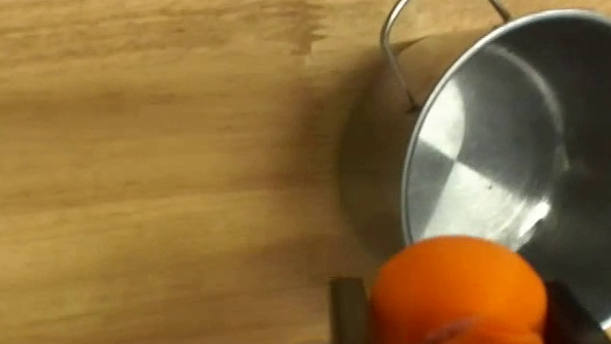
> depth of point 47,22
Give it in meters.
0.239 meters.
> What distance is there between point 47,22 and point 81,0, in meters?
0.012 meters.
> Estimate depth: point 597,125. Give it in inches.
10.5 inches.
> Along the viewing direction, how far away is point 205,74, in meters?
0.253 meters.
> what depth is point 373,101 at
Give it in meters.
0.253 meters.
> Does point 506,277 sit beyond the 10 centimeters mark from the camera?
Yep.
